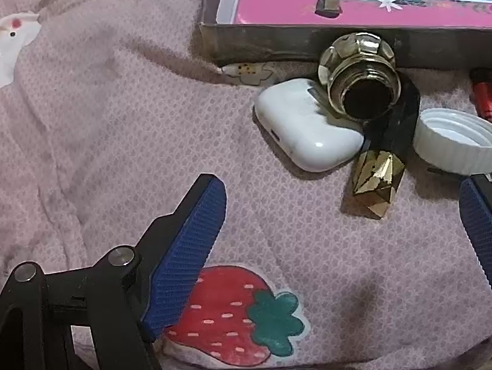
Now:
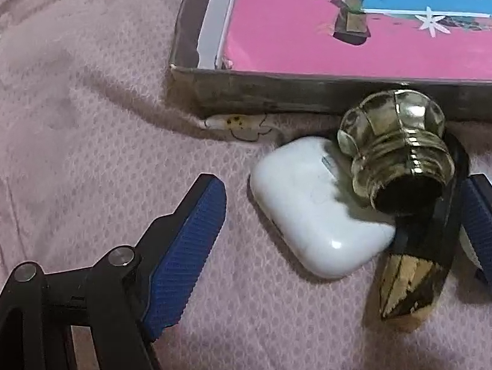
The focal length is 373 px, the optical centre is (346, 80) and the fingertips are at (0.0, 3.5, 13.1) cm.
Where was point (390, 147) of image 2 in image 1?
[351, 62]
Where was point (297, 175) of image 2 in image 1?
[288, 98]
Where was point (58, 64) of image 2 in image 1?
[101, 37]
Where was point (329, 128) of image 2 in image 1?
[313, 71]
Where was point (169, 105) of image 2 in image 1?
[195, 56]
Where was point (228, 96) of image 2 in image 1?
[239, 48]
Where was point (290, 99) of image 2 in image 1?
[284, 48]
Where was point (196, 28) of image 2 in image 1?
[215, 6]
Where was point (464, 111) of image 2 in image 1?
[414, 59]
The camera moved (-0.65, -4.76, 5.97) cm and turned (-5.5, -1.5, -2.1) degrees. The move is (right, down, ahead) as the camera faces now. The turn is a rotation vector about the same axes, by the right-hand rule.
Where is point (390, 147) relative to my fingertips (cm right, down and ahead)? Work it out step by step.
In image 1: (351, 62)
Lens distortion: small
Corrected for the turn = (351, 62) rotated by (5.5, 1.5, 2.1) degrees = (362, 26)
Disparity in y = 26 - 147 = -121 px
Pixels from centre = 26 - 80 = -54 px
Depth = (focal length * move down - pixels from centre * move ahead) / disparity = (373 * (-4.76) - (-54) * 5.97) / (-121) = (-1775.48 - (-322.38)) / (-121) = -1453.1 / (-121) = 12.0 cm
Right of the camera = (x - centre x) * depth / focal length = (390 - 346) * 12.0 / 373 = 1.4 cm
Down from the camera = (y - centre y) * depth / focal length = (147 - 80) * 12.0 / 373 = 2.2 cm
From the fingertips = (right, down, depth) - fingertips = (1.4, 2.2, 12.0) - (0.0, 3.5, 13.1) = (1.4, -1.3, -1.1) cm
Between the fingers? maybe
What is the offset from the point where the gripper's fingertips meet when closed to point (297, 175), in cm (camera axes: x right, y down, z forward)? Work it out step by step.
In image 1: (288, 98)
Lens distortion: small
Corrected for the turn = (288, 98) rotated by (5.5, 1.5, 2.1) degrees = (298, 60)
Disparity in y = 60 - 175 = -115 px
Pixels from centre = 60 - 80 = -20 px
Depth = (focal length * move down - pixels from centre * move ahead) / disparity = (373 * (-4.76) - (-20) * 5.97) / (-115) = (-1775.48 - (-119.4)) / (-115) = -1656.08 / (-115) = 14.4 cm
Right of the camera = (x - centre x) * depth / focal length = (297 - 346) * 14.4 / 373 = -1.9 cm
Down from the camera = (y - centre y) * depth / focal length = (175 - 80) * 14.4 / 373 = 3.7 cm
From the fingertips = (right, down, depth) - fingertips = (-1.9, 3.7, 14.4) - (0.0, 3.5, 13.1) = (-1.9, 0.2, 1.3) cm
Between the fingers? maybe
